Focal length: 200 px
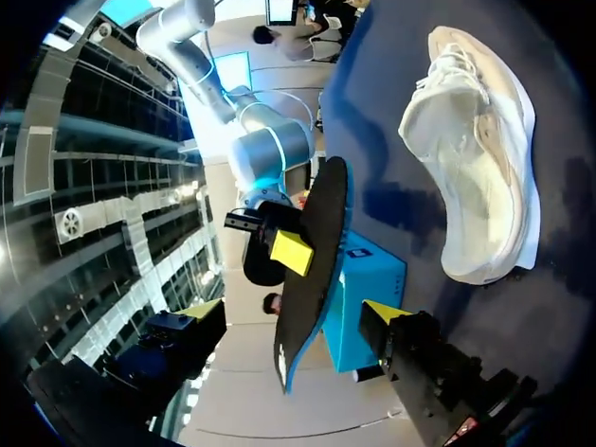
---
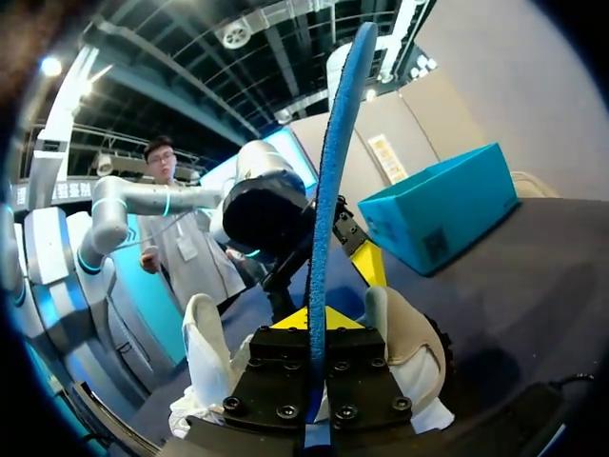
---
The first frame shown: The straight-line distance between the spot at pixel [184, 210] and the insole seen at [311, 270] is 6.97 m.
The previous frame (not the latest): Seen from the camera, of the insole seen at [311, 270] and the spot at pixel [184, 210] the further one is the spot at pixel [184, 210].
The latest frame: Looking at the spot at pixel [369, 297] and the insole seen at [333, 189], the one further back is the spot at pixel [369, 297].
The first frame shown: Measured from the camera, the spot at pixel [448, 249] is 0.14 m away.
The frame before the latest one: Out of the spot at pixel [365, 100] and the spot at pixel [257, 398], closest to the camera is the spot at pixel [365, 100].
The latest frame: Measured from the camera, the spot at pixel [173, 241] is 0.80 m away.
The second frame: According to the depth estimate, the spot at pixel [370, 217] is 0.53 m from the camera.
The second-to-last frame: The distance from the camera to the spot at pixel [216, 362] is 1.60 m.
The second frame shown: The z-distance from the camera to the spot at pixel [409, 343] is 0.09 m.
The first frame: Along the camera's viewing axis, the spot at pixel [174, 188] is 5.45 m out.
